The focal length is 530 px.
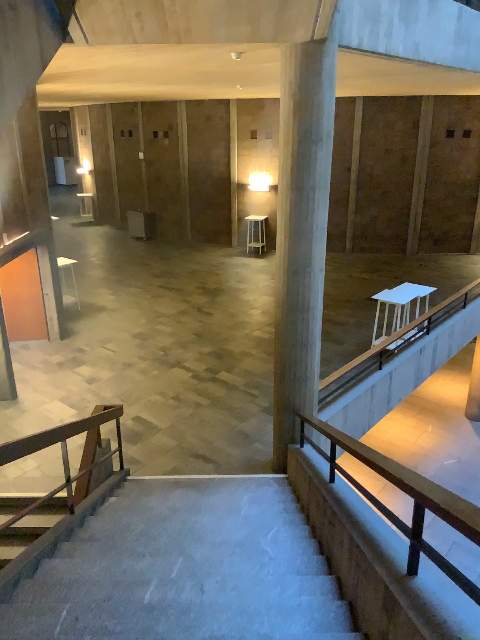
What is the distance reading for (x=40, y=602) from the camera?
9.55 feet

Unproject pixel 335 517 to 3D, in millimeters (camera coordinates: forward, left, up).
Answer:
(3369, -611, -1301)

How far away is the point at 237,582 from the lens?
3117mm

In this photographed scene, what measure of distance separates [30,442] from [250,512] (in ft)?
7.07

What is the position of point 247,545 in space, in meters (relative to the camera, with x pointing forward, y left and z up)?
(3.83, -0.06, -1.68)

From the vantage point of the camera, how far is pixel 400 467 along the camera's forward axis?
2.23m

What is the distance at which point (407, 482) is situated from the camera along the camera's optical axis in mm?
2062

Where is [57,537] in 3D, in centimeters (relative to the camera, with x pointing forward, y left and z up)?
(389, 133, -165)

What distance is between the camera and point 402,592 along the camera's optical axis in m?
2.03

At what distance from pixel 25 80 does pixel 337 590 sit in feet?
13.2

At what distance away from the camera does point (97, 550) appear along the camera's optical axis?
376 cm

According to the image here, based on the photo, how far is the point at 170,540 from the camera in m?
3.96

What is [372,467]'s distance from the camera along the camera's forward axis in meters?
2.47

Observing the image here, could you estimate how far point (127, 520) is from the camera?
449 centimetres
